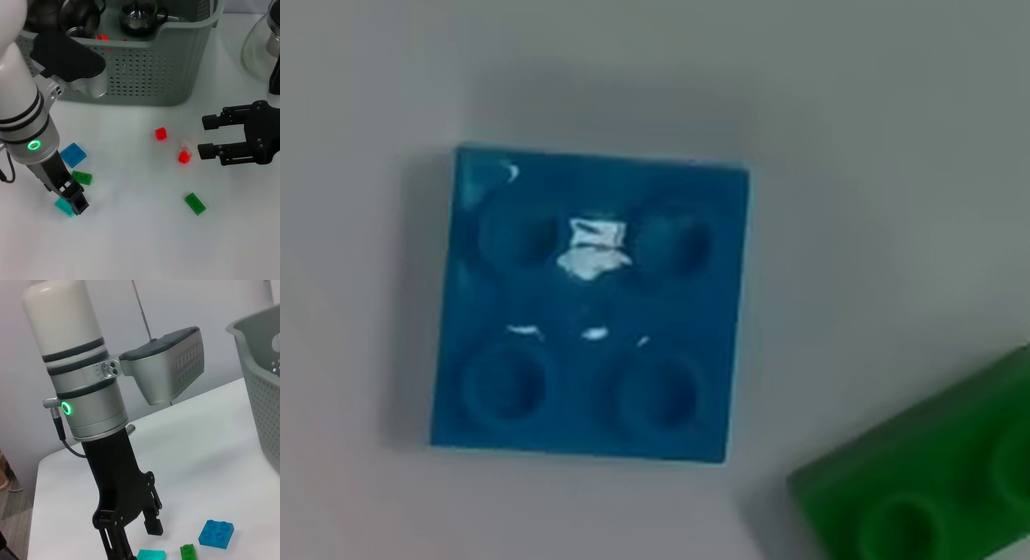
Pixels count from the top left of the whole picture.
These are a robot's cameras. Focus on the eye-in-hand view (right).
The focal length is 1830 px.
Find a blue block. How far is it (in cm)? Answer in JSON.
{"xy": [591, 302], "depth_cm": 19.2}
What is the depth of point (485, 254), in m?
0.19
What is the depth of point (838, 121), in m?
0.20
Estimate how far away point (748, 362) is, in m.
0.20
